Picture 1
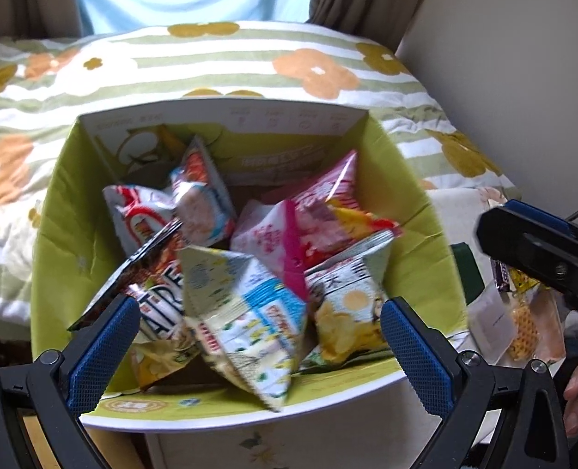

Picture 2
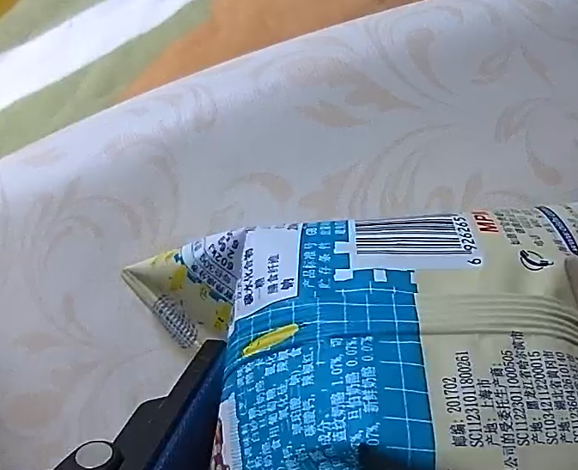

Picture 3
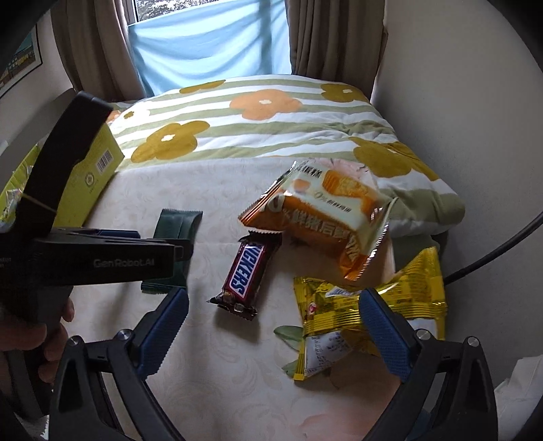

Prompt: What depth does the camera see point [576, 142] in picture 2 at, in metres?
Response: 0.170 m, roughly.

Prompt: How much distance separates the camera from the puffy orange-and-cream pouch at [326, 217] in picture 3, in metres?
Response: Looks like 0.157 m.

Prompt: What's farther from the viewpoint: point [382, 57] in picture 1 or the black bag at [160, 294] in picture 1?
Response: Point [382, 57] in picture 1 is the farther one.

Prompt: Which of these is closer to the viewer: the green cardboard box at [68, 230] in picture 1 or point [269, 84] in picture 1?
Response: The green cardboard box at [68, 230] in picture 1 is nearer.

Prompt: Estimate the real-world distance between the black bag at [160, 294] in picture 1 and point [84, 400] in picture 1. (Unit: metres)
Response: About 0.144 m, straight-line.

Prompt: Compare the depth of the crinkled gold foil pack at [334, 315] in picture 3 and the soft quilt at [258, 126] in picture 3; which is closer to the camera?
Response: The crinkled gold foil pack, it seems.

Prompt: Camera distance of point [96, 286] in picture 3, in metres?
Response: The depth is 0.177 m.

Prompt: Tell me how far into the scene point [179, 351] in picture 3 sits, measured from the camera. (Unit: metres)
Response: 0.149 m.

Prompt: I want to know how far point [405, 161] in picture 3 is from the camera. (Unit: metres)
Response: I'd say 0.431 m.

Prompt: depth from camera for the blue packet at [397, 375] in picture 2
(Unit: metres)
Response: Maybe 0.086 m.

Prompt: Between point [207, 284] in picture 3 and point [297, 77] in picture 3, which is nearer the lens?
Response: Going with point [207, 284] in picture 3.

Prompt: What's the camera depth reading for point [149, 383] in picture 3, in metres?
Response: Maybe 0.130 m.

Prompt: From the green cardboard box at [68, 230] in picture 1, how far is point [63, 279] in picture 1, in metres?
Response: Roughly 0.045 m.

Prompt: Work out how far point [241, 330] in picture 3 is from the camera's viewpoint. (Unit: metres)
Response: Depth: 0.161 m.

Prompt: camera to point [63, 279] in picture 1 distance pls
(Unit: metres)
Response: About 0.169 m.

